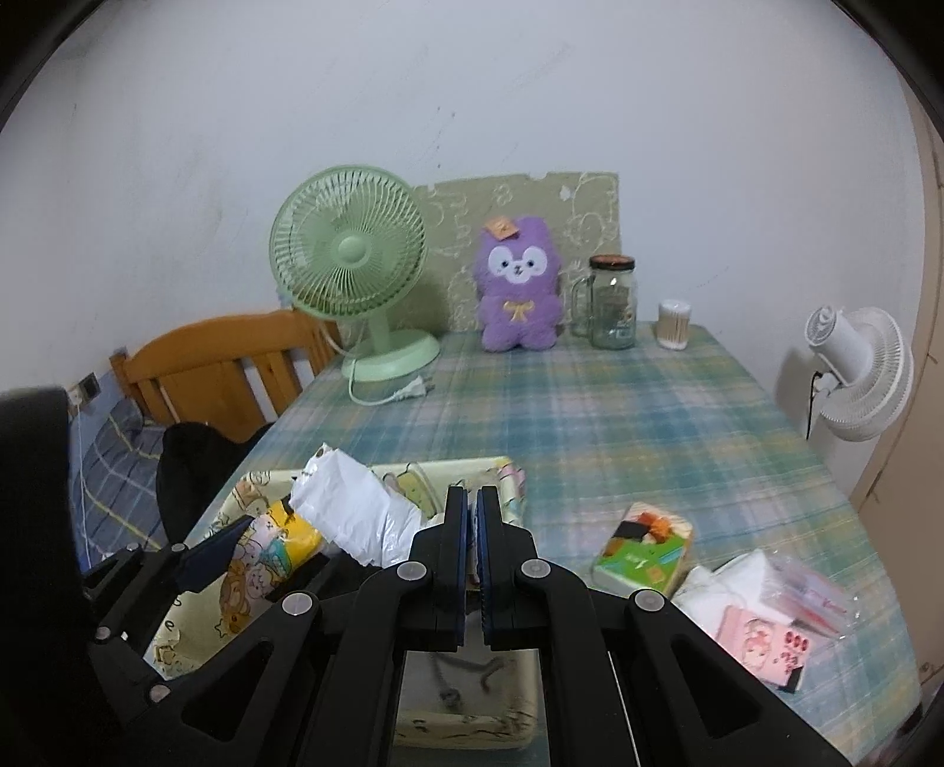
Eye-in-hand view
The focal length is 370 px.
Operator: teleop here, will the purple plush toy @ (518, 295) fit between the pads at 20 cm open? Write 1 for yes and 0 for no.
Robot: 1
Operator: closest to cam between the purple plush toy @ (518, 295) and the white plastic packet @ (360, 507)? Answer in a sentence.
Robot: When the purple plush toy @ (518, 295) and the white plastic packet @ (360, 507) are compared by distance to the camera, the closer is the white plastic packet.
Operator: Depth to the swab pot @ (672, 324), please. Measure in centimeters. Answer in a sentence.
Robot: From the lens, the swab pot @ (672, 324) is about 49.4 cm away.
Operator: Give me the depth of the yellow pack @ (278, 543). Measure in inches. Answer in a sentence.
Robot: From where the picture was taken, the yellow pack @ (278, 543) is about 5.3 in away.
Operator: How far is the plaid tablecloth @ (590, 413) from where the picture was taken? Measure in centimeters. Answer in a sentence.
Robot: The range from the camera to the plaid tablecloth @ (590, 413) is 40.1 cm.
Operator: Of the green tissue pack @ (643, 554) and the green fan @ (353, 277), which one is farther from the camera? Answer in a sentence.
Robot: As for the green fan @ (353, 277) and the green tissue pack @ (643, 554), the farther away is the green fan.
